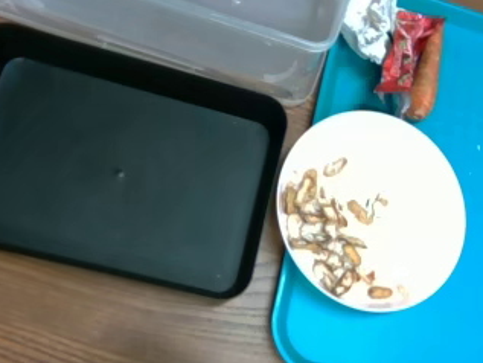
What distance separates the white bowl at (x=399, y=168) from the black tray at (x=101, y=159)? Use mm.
approx. 276 millimetres
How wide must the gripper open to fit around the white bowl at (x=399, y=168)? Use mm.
approx. 186 millimetres
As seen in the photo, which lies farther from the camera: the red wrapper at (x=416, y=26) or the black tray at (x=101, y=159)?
the red wrapper
